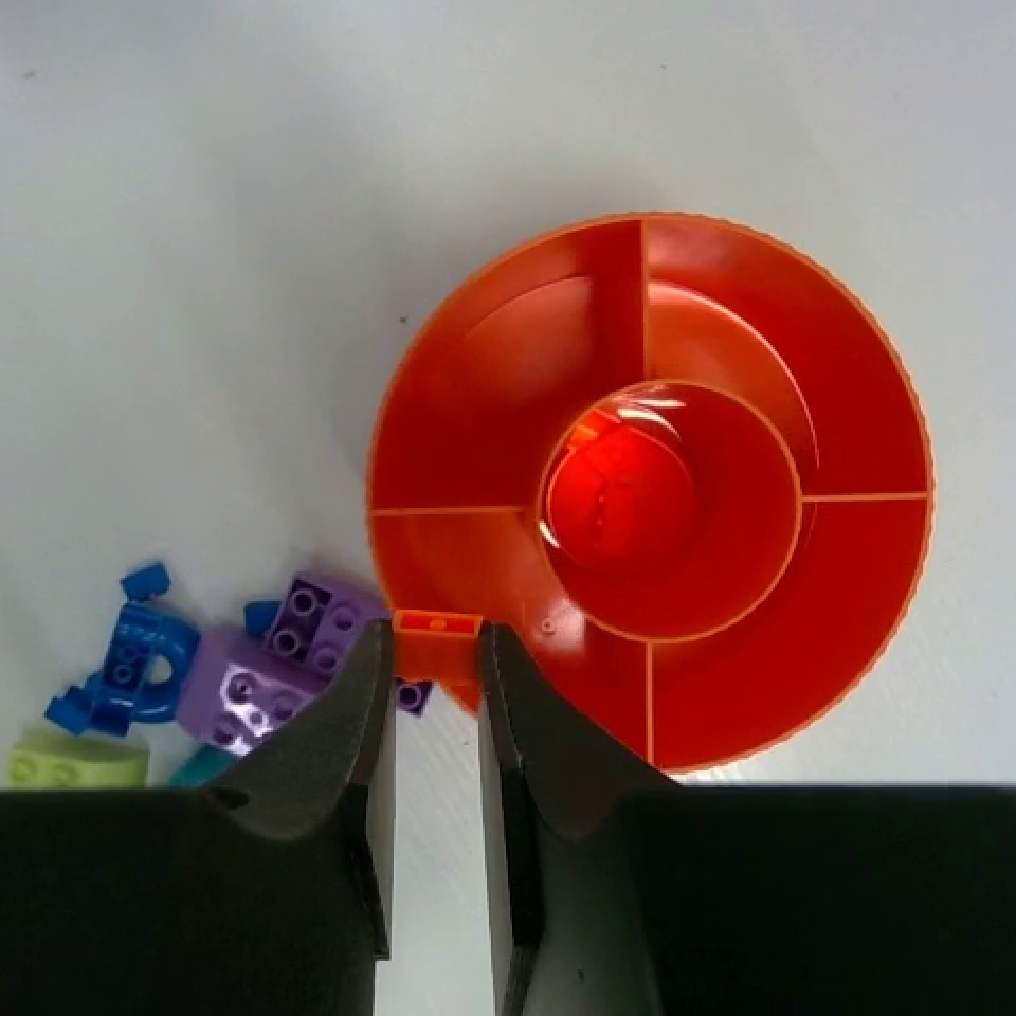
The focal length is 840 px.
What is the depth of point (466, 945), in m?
0.333
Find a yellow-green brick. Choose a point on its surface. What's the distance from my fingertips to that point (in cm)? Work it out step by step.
Where the fingertips would meet: at (440, 639), depth ~ 14.9 cm
Yellow-green brick: at (43, 760), depth ~ 31.1 cm
Ahead = object depth - fingertip depth = 31.1 - 14.9 = 16.2 cm
Right of the fingertips ~ -15.3 cm
Down from the fingertips ~ 7.0 cm
Distance = sqrt(ahead**2 + right**2 + down**2) = sqrt(16.2**2 + (-15.3)**2 + 7.0**2) = 23.4 cm
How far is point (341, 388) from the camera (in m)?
0.311
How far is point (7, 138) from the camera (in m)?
0.305
